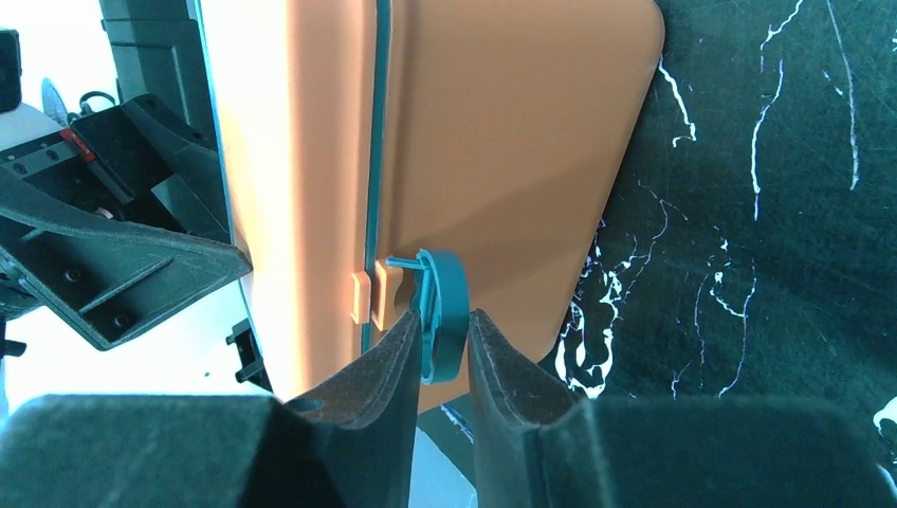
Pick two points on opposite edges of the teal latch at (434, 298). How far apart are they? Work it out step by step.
True size ≈ 4.2 cm
Edge pixels: (420, 250), (457, 374)
Size in pixels = sqrt((457 - 420)^2 + (374 - 250)^2) = 129 px
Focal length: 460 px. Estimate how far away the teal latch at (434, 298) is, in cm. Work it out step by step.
Depth = focal length * true size / size in pixels = 460 * 4.2 / 129 = 15.0 cm
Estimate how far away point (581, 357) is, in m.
0.261
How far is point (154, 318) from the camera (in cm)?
22.7
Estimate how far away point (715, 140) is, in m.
0.175
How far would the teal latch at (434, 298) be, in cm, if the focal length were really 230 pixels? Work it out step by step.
Depth = focal length * true size / size in pixels = 230 * 4.2 / 129 = 7.5 cm
